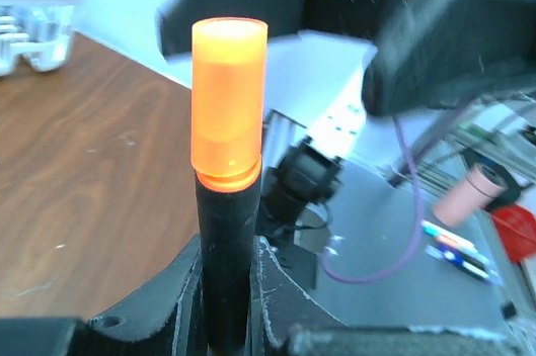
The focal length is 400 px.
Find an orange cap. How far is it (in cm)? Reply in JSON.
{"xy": [228, 46], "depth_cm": 7.6}
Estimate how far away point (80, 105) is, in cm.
61.0
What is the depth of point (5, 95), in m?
0.56
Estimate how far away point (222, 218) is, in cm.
9.5
